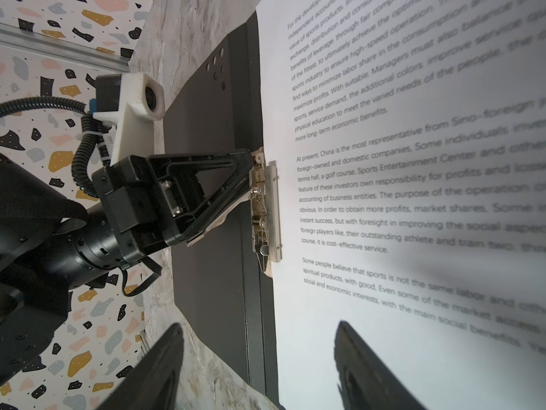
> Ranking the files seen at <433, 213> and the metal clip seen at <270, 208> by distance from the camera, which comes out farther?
The metal clip
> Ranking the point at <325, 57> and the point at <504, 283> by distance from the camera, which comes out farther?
The point at <325, 57>
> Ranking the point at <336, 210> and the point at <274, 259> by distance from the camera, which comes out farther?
The point at <274, 259>
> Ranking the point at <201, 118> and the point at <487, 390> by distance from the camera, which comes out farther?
The point at <201, 118>
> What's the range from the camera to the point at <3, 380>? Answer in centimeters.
About 16.7cm
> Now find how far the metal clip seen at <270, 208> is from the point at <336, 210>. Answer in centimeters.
About 5.9cm
